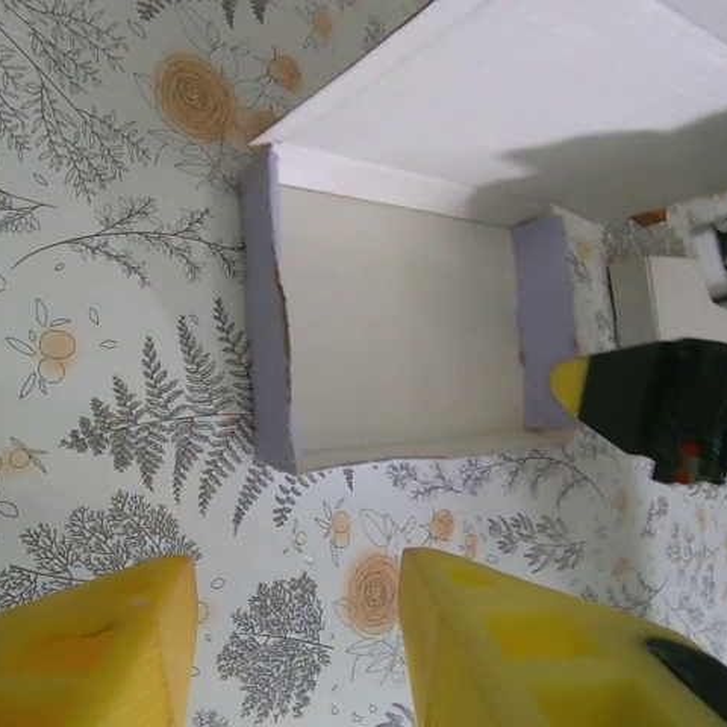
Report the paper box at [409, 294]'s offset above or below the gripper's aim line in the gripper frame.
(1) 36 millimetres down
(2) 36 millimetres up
1
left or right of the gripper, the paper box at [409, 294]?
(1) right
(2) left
1
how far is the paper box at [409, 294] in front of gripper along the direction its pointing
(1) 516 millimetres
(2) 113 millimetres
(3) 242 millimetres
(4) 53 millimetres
3
